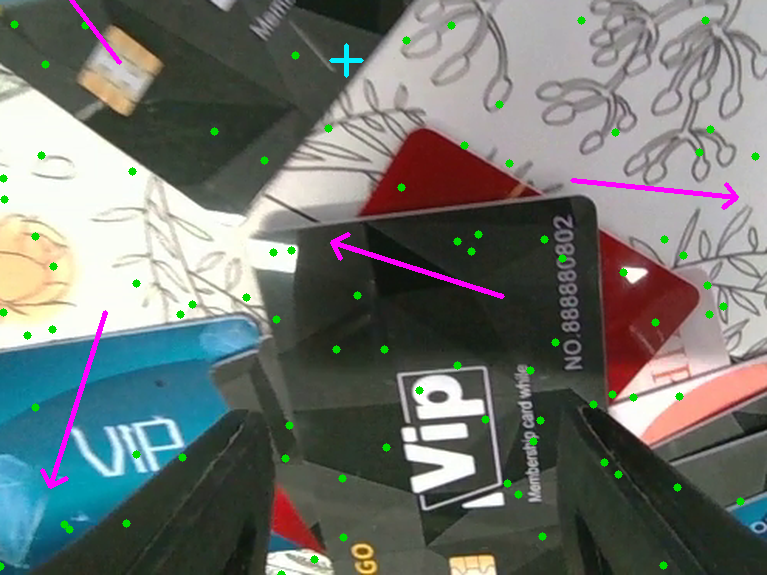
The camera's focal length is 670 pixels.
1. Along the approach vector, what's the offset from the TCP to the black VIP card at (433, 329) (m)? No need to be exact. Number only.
0.02
